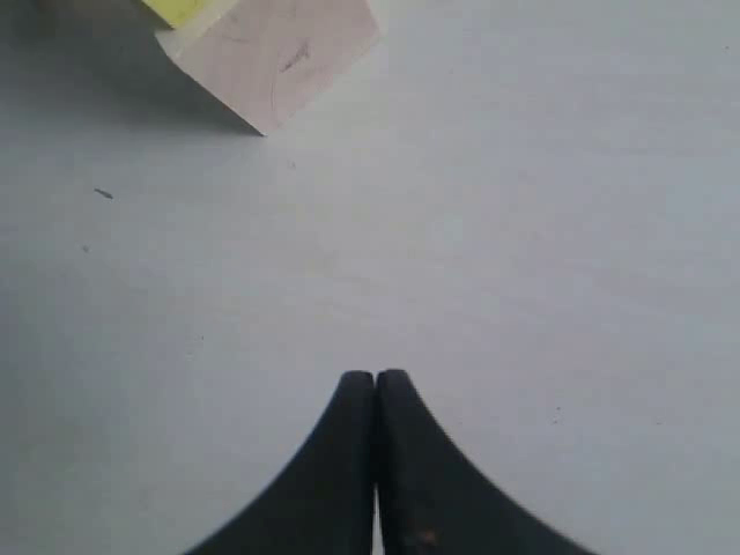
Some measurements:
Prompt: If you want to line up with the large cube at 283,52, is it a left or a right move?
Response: left

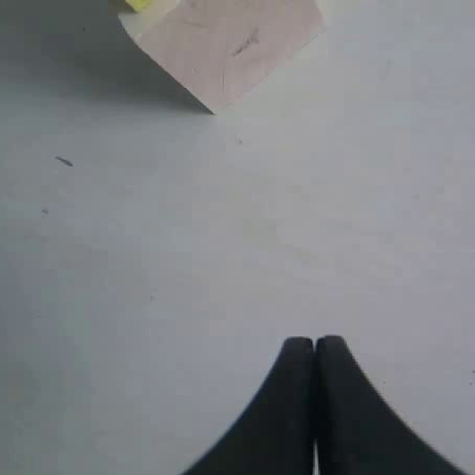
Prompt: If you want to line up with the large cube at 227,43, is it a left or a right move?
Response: left

